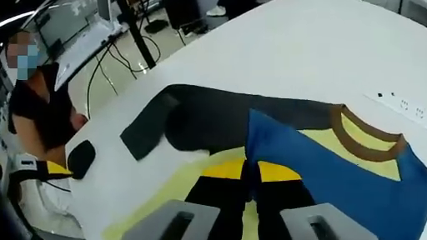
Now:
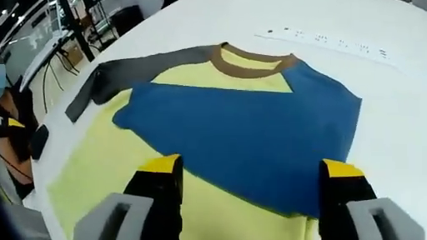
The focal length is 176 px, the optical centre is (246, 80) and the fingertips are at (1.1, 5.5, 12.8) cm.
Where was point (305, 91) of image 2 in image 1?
[409, 180]
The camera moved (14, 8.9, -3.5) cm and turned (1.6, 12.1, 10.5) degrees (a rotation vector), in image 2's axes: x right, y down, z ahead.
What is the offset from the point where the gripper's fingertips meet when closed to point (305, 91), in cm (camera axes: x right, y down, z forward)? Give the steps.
Match in image 1: (409, 180)
Lens distortion: too large to triangulate
Depth by eye ≈ 21.0 cm
Right of the camera ≈ 7.3 cm
Down from the camera ≈ 1.3 cm
From the fingertips = (right, down, depth) − fingertips = (7.3, 1.3, 21.0) − (1.1, 5.5, 12.8) = (6.2, -4.2, 8.2) cm
Would closing now pinch that exact spot? no
